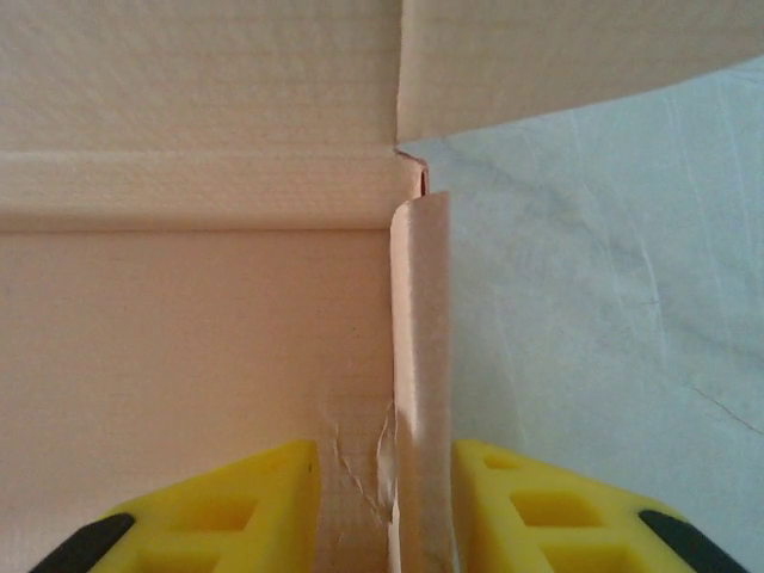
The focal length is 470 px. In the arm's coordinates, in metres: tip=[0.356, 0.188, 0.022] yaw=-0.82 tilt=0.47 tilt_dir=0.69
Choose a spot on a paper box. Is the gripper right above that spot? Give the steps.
Paper box: pixel (208, 309)
Going straight down, the gripper lands at: (382, 447)
Offset right in the picture ≈ -0.039 m
Offset up in the picture ≈ 0.031 m
Picture right, in the arm's axes = (cos(yaw), sin(yaw)) = (cos(-0.82), sin(-0.82)) = (0.682, -0.731)
Picture up, in the arm's axes = (-sin(yaw), cos(yaw)) = (0.731, 0.682)
Move = offset right · picture right + offset up · picture up = -0.039 · (0.682, -0.731) + 0.031 · (0.731, 0.682) = (-0.004, 0.050) m
Goal = tip + move = (0.356, 0.188) + (-0.004, 0.050) = (0.352, 0.238) m
Distance to move = √((-0.004)² + 0.050²) = 0.050 m
Lined up (within 0.02 m)? 0.050 ≥ 0.02, so no
